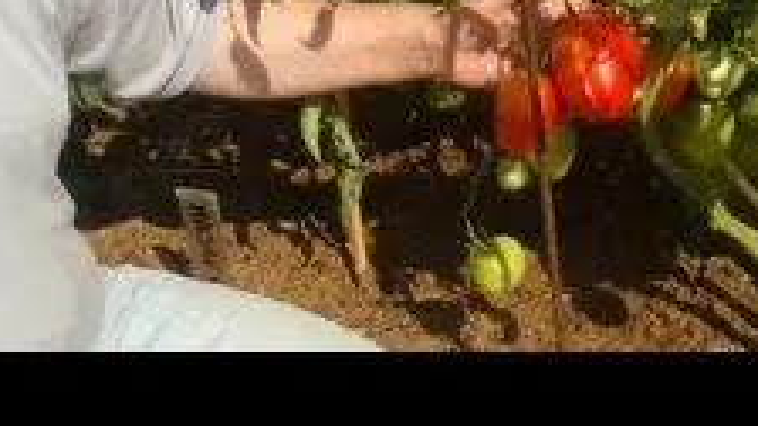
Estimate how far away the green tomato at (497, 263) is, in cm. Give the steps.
Opposite edges: (497, 233), (497, 299)
Actual size ≈ 8.2 cm
Size in pixels = 299 − 233 = 66 px
Focal length ≈ 1860 px
Depth = focal length × actual size / size in pixels = 1860 × 8.2 / 66 = 231.1 cm
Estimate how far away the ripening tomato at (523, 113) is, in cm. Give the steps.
Opposite edges: (522, 69), (522, 156)
Actual size ≈ 9.4 cm
Size in pixels = 156 − 69 = 87 px
Depth = focal length × actual size / size in pixels = 1860 × 9.4 / 87 = 201.0 cm
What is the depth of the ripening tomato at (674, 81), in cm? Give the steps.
Opposite edges: (680, 54), (662, 115)
Actual size ≈ 6.7 cm
Size in pixels = √((680 − 662)² + (115 − 54)²) = 64 px
Depth = focal length × actual size / size in pixels = 1860 × 6.7 / 64 = 194.7 cm
